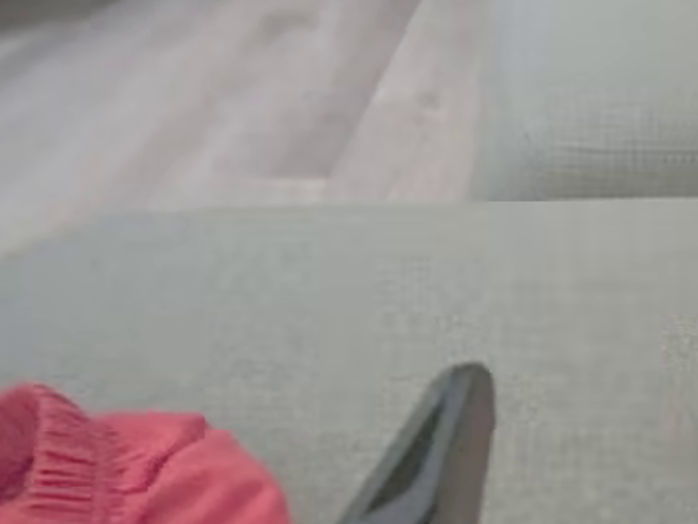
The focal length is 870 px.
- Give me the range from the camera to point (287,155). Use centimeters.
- 143.7 centimeters
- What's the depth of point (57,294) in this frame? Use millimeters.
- 411 millimeters
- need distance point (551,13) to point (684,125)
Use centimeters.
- 26.5 centimeters
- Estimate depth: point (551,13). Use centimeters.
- 78.6 centimeters
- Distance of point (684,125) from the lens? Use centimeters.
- 56.0 centimeters
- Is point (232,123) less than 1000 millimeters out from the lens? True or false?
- False
